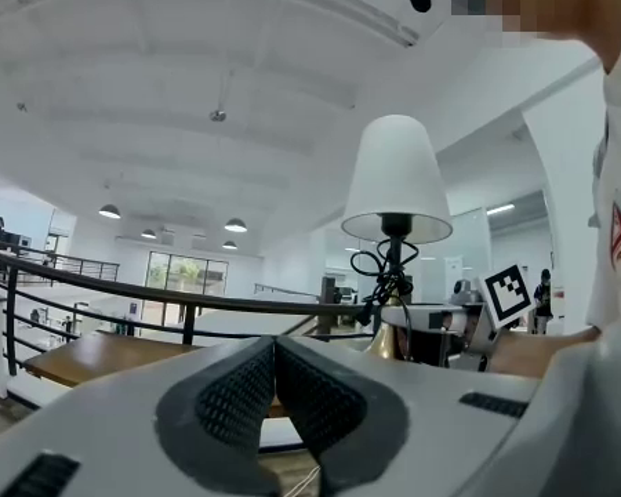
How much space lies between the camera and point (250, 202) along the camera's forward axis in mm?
5876

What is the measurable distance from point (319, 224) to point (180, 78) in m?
3.14

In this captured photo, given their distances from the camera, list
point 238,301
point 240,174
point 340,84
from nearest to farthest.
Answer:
1. point 238,301
2. point 340,84
3. point 240,174

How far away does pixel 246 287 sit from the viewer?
716.9 centimetres

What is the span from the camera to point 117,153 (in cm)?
323.5

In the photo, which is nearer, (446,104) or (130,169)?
(446,104)

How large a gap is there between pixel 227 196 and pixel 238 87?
3605mm

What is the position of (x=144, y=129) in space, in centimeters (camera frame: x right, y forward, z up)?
(-306.2, 276.7, 228.1)

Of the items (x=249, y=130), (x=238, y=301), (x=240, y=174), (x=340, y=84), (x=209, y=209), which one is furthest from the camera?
(x=209, y=209)

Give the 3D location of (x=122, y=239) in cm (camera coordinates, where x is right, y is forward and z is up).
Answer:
(-661.9, 551.8, 24.2)

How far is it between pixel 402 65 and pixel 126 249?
866.5cm

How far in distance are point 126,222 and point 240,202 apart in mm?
4367

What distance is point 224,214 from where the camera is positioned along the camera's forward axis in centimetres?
641.7

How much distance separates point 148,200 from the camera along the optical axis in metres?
5.21

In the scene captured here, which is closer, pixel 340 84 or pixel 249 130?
pixel 340 84

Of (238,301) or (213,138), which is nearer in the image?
(238,301)

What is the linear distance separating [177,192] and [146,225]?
2.18 meters

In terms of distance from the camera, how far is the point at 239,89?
231.2cm

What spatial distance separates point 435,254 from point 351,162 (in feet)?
7.21

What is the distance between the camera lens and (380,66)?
6.372ft

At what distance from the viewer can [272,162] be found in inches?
162.64

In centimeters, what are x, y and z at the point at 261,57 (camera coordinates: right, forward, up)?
(-48.8, 187.1, 229.5)

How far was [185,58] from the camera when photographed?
1.69m
